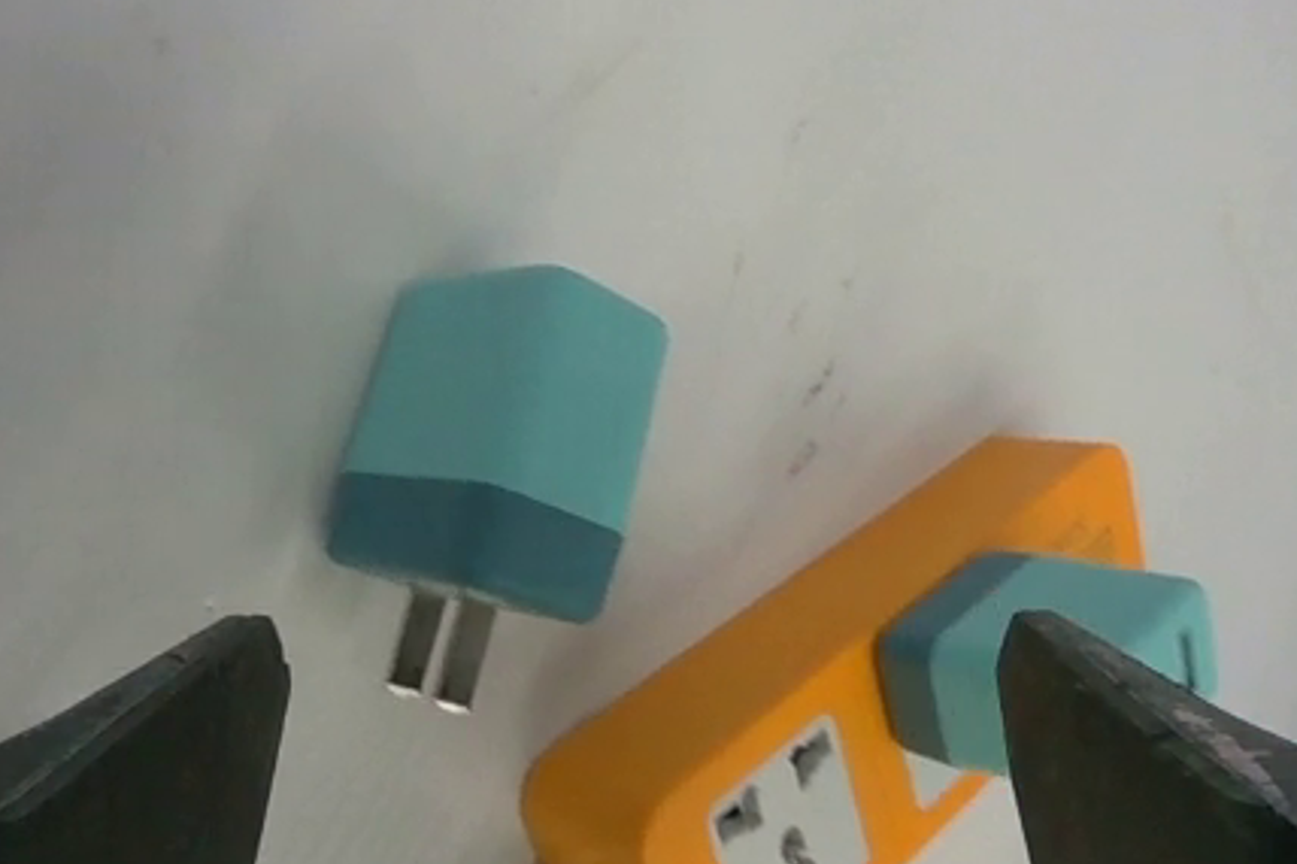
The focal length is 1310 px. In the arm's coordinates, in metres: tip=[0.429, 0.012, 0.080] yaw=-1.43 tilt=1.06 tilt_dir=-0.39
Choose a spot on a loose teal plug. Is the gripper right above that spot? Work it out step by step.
Loose teal plug: at (498, 447)
Going straight down, the gripper lands at: (466, 612)
Offset right in the image ≈ 0.002 m
Offset up in the image ≈ 0.022 m
Image right, in the arm's axes = (cos(yaw), sin(yaw)) = (cos(-1.43), sin(-1.43)) = (0.140, -0.990)
Image up, in the arm's axes = (-sin(yaw), cos(yaw)) = (0.990, 0.140)
Move = offset right × image right + offset up × image up = 0.002 × (0.140, -0.990) + 0.022 × (0.990, 0.140) = (0.022, 0.001) m
New position = tip + move = (0.429, 0.012) + (0.022, 0.001) = (0.451, 0.013) m
Distance to move = √(0.022² + 0.001²) = 0.022 m
Lined up (within 0.02 m)? 0.022 ≥ 0.02, so no
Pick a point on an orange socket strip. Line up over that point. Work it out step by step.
Orange socket strip: at (837, 732)
Going straight down, the gripper lands at: (466, 612)
Offset right in the image ≈ 0.083 m
Offset up in the image ≈ -0.030 m
Image right, in the arm's axes = (cos(yaw), sin(yaw)) = (cos(-1.43), sin(-1.43)) = (0.140, -0.990)
Image up, in the arm's axes = (-sin(yaw), cos(yaw)) = (0.990, 0.140)
Move = offset right × image right + offset up × image up = 0.083 × (0.140, -0.990) + (-0.030) × (0.990, 0.140) = (-0.018, -0.086) m
New position = tip + move = (0.429, 0.012) + (-0.018, -0.086) = (0.411, -0.074) m
Distance to move = √((-0.018)² + (-0.086)²) = 0.088 m
Lined up already (within 0.02 m)? 0.088 ≥ 0.02, so no
